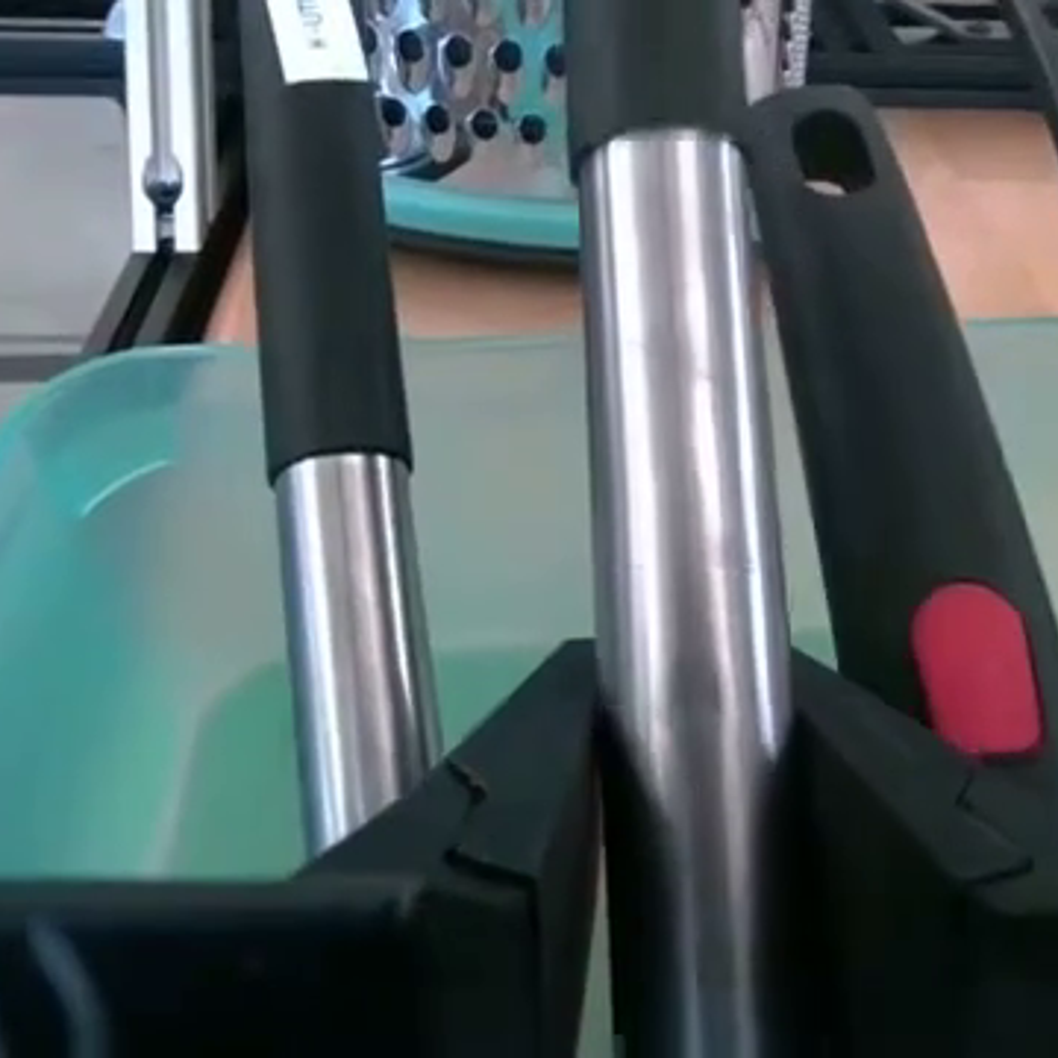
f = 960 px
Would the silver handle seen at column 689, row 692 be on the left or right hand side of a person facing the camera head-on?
left
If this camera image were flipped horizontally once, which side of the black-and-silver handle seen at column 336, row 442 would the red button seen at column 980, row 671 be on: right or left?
left
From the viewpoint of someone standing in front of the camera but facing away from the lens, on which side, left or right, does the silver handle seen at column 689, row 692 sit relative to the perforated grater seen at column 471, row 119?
right
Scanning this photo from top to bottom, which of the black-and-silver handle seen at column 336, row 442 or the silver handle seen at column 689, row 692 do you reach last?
the silver handle
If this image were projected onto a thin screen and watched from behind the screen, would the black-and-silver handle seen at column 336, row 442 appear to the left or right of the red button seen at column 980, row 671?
right
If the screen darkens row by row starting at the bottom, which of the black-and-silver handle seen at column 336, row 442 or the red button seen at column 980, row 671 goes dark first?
the red button
